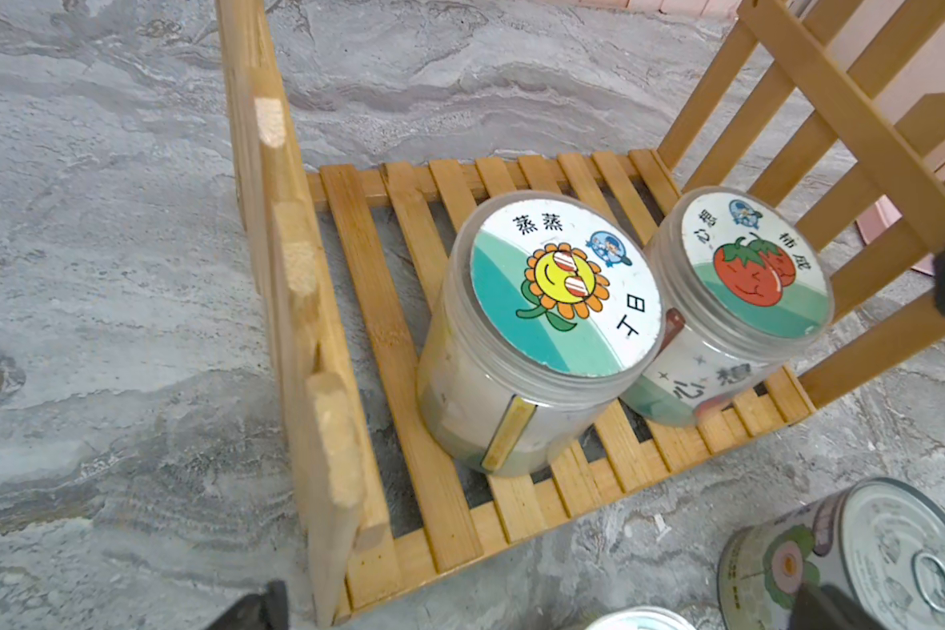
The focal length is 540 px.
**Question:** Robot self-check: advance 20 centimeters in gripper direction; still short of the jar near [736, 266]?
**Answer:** no

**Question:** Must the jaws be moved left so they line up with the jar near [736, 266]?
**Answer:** no

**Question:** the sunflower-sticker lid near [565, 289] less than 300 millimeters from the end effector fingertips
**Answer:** yes

